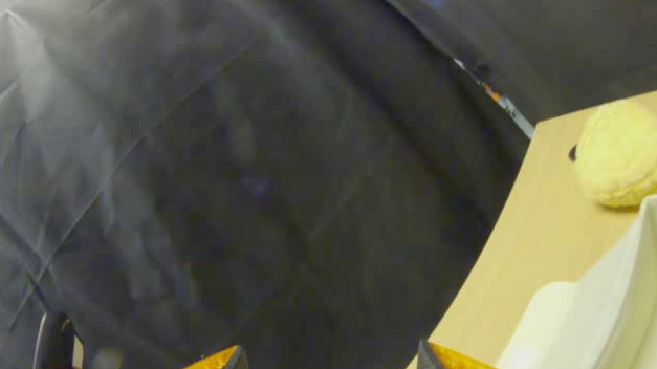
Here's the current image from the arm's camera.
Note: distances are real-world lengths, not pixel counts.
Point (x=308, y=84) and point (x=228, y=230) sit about 343 millimetres from each other.
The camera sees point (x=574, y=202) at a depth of 462 millimetres.
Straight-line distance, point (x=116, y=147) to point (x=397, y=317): 638 millimetres.
